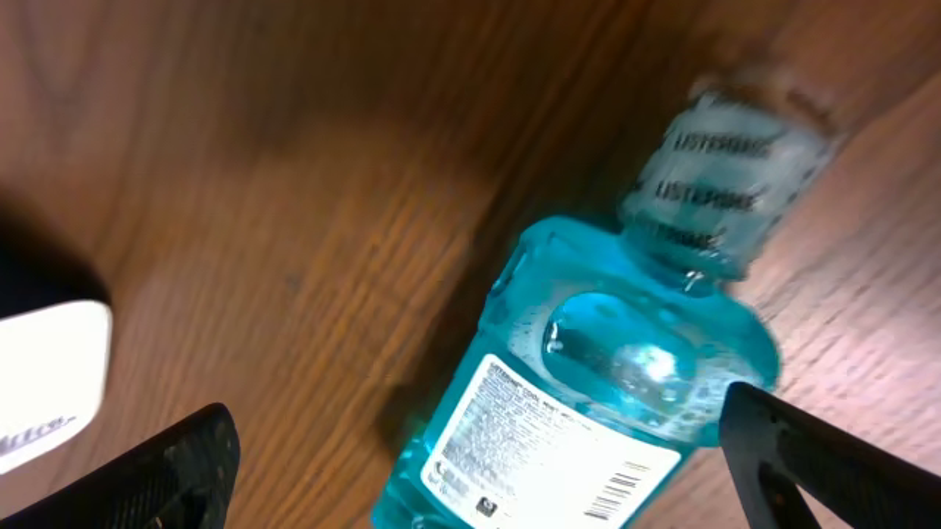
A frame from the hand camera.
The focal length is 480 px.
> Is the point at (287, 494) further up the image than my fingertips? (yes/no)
No.
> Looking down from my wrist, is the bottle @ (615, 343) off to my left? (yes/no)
No.
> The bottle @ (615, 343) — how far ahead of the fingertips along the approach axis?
Approximately 2.6 centimetres.
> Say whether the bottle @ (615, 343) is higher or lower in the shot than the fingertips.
Higher.
